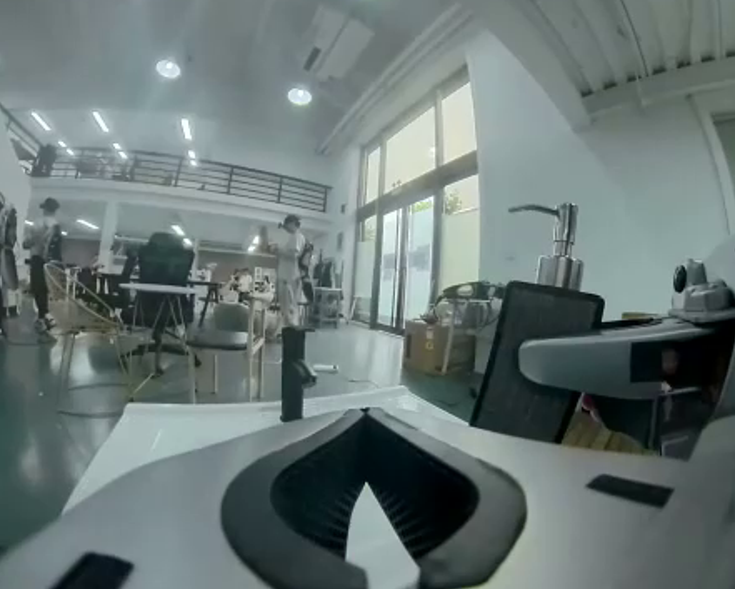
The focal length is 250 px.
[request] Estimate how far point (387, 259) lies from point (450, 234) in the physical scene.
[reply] 1.52 m
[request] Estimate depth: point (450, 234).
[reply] 3.50 m
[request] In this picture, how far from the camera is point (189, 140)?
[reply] 4.54 m
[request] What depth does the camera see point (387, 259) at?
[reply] 4.77 m
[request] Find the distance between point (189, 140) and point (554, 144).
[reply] 6.86 m
